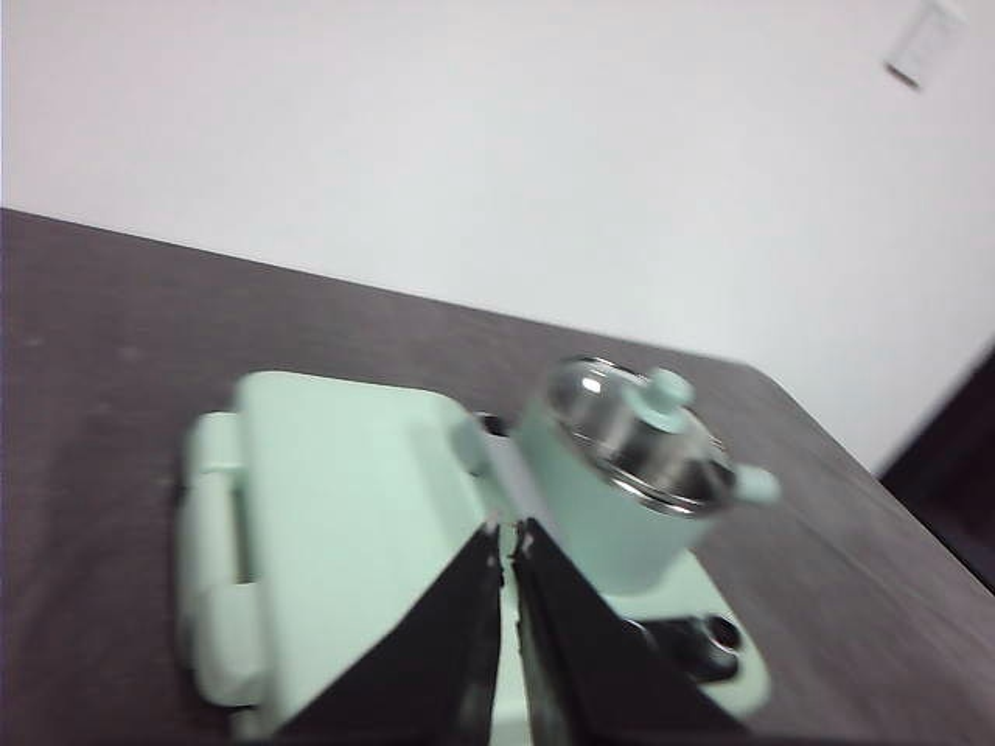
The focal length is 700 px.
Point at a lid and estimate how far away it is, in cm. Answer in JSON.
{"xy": [627, 420], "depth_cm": 48.6}
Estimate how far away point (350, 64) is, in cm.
67.1
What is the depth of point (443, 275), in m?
0.86
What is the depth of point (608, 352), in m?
0.98
